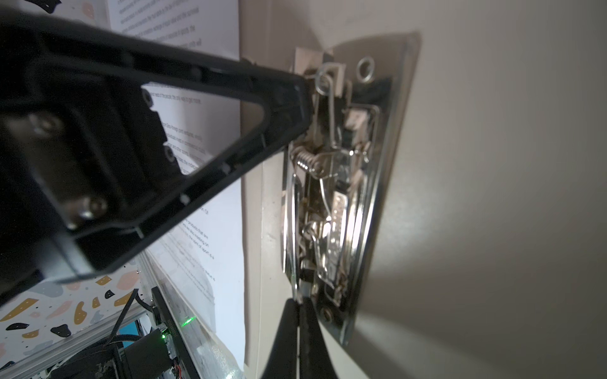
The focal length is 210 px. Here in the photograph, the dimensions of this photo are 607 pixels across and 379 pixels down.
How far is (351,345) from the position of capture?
0.085 m

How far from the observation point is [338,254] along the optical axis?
7.8cm

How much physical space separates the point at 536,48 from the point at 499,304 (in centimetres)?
4.8

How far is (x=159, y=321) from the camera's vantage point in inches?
15.28

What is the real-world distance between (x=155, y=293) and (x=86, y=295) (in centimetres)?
31.4

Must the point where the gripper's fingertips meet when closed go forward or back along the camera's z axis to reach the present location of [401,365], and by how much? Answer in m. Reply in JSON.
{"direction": "back", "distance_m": 0.023}

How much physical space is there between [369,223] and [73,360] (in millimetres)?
443

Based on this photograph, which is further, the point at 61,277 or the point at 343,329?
the point at 343,329

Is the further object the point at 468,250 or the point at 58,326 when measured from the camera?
the point at 58,326

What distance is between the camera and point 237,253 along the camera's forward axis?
13.4cm

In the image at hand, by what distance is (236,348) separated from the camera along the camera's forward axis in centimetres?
17.4

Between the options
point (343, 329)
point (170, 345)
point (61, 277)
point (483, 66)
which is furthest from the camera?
point (170, 345)

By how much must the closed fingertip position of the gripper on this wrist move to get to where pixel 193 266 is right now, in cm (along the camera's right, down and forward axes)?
(-10.2, 2.1, 11.3)

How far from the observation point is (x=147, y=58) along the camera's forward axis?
56 mm

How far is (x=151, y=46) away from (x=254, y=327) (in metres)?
0.148

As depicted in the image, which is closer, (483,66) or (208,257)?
(483,66)

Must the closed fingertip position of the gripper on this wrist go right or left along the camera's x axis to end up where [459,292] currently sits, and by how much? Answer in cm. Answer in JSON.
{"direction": "right", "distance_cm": 4.1}

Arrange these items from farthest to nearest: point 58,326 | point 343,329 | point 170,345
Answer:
point 58,326 → point 170,345 → point 343,329

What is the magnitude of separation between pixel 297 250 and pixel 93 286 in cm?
72.6

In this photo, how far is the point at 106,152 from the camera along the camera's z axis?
0.213ft

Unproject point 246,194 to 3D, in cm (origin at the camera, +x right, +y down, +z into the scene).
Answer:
(-2.8, 0.3, 11.3)

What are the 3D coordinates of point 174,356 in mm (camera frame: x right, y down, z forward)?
(-197, 250, 337)

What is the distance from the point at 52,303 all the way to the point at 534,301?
2.643ft

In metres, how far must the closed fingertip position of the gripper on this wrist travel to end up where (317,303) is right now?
0.010

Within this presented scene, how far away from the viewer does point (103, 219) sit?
0.064m

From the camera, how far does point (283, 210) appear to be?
94 mm

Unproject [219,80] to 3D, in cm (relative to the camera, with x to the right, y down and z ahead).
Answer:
(-2.3, -3.0, 6.3)
